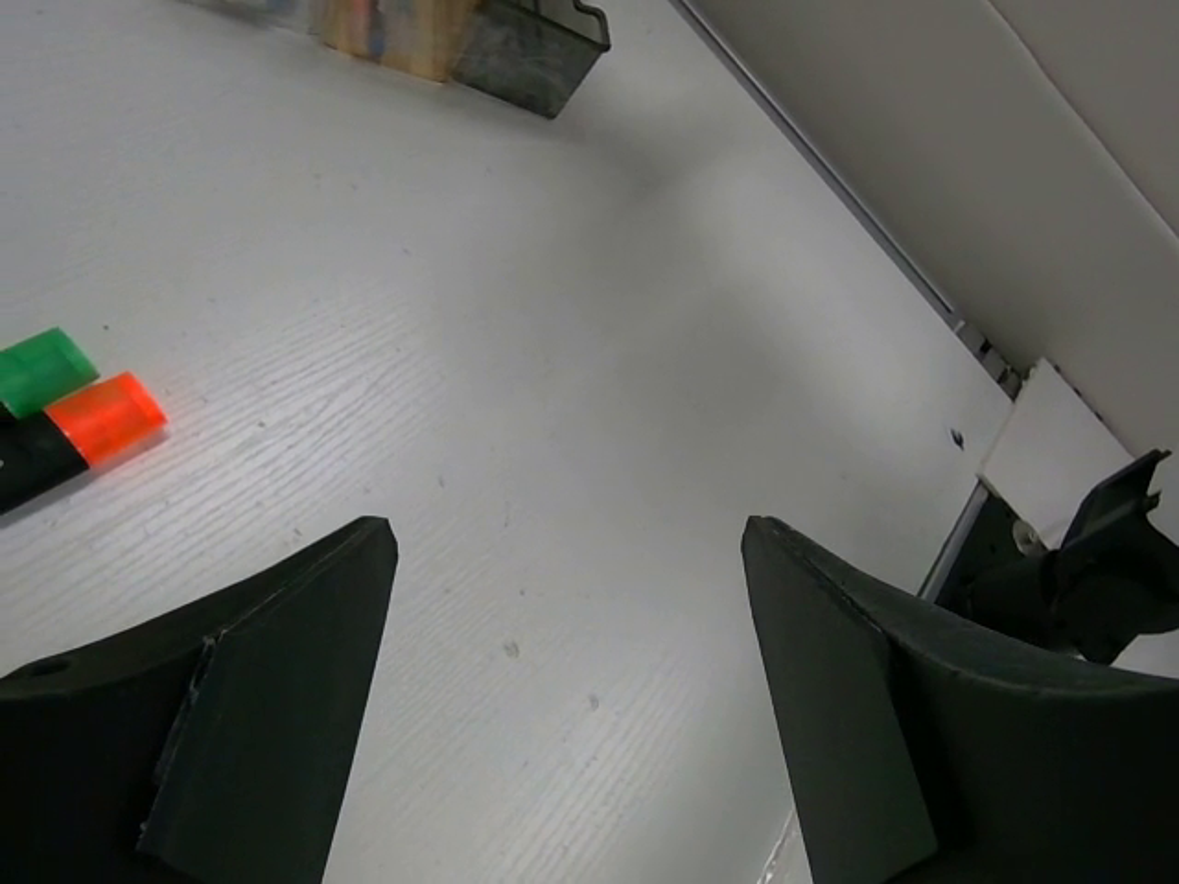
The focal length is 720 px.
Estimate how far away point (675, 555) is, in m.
0.383
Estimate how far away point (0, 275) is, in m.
0.286
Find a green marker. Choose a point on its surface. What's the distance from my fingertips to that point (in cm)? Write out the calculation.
Where the fingertips would meet: at (566, 531), depth ≈ 14.9 cm
Green marker: at (41, 369), depth ≈ 26.4 cm
Ahead = object depth - fingertip depth = 26.4 - 14.9 = 11.5 cm
Right of the fingertips ≈ -19.9 cm
Down from the fingertips ≈ -4.7 cm
Straight-line distance = sqrt(ahead^2 + right^2 + down^2) = sqrt(11.5^2 + (-19.9)^2 + (-4.7)^2) = 23.5 cm
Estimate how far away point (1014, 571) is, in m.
0.429
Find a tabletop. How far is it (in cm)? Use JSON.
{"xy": [553, 277], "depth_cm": 41.9}
